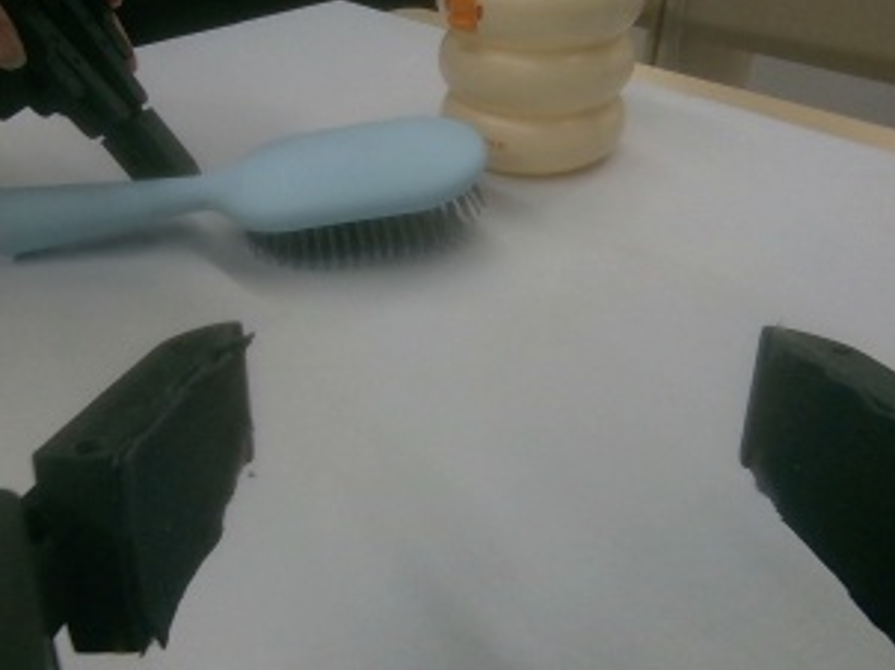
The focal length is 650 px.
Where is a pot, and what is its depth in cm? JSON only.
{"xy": [540, 63], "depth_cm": 30.5}
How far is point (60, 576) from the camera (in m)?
0.07
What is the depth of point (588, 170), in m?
0.35
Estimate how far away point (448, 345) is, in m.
0.24
